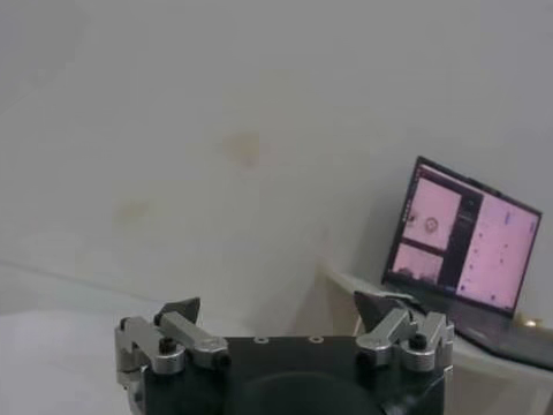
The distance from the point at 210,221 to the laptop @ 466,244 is five hundred thirty-one millimetres.
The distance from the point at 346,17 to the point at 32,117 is six hundred two millimetres.
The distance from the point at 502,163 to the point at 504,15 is three hundred twenty-two millimetres.
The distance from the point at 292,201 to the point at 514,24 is six hundred forty millimetres.
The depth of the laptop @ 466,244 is eight hundred four millimetres.
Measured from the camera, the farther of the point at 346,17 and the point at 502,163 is the point at 502,163.
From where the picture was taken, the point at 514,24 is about eight hundred sixty-one millimetres away.
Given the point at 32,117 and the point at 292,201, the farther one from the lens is the point at 292,201.
